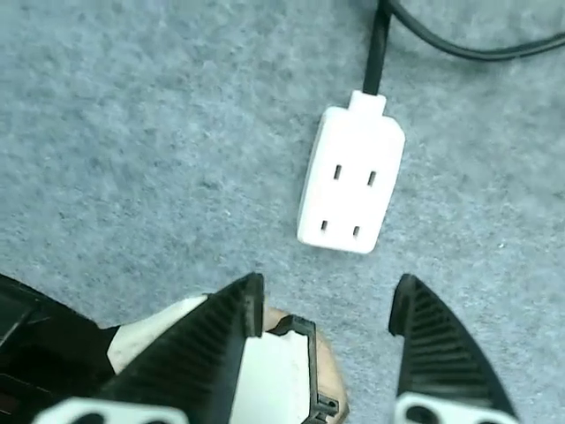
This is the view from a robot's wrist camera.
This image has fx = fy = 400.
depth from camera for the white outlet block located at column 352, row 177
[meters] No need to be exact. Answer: Estimated at 0.14 m.
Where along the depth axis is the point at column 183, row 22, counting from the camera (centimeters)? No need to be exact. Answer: 13 cm or so.
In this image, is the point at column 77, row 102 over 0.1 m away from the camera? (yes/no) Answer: yes
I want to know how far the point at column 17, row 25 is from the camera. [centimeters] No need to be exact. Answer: 14 cm, roughly.
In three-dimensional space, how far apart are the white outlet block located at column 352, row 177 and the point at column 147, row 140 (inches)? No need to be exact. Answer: I get 3 in.
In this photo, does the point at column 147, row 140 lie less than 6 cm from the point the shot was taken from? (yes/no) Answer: no
